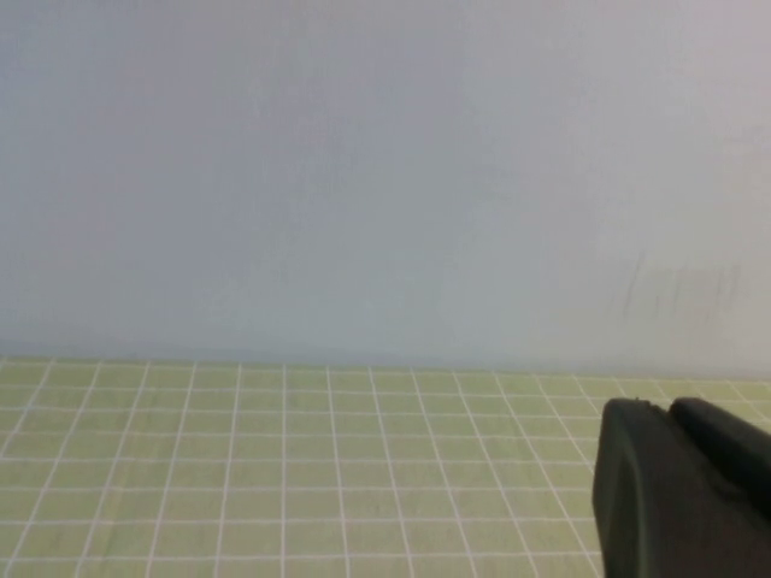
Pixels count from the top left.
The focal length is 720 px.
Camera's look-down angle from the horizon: 23 degrees
